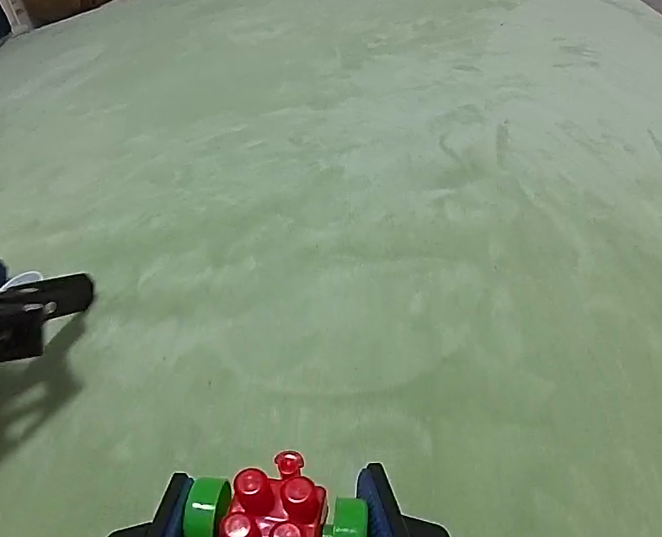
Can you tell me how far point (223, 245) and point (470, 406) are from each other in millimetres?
143

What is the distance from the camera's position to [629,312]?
172 millimetres

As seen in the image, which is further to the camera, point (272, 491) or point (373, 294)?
point (373, 294)

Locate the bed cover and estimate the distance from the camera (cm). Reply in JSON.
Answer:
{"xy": [442, 195], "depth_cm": 25.2}

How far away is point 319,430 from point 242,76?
1.305ft

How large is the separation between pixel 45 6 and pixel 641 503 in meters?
2.37

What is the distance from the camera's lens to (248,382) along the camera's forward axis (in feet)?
0.58

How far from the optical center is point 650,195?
0.748 feet

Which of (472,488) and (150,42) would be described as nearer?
(472,488)

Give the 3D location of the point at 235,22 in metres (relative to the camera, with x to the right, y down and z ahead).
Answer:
(-0.130, -0.372, 0.702)

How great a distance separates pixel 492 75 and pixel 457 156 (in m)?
0.15

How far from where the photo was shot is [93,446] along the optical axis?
16.2 centimetres

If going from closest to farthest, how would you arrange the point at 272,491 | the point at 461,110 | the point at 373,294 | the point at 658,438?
the point at 272,491 < the point at 658,438 < the point at 373,294 < the point at 461,110

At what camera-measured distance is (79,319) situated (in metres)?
0.22

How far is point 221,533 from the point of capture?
0.298 feet

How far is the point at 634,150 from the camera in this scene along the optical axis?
0.26 m

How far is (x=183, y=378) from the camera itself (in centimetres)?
18.2

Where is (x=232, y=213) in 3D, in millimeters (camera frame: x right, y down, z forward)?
(-51, -30, 268)
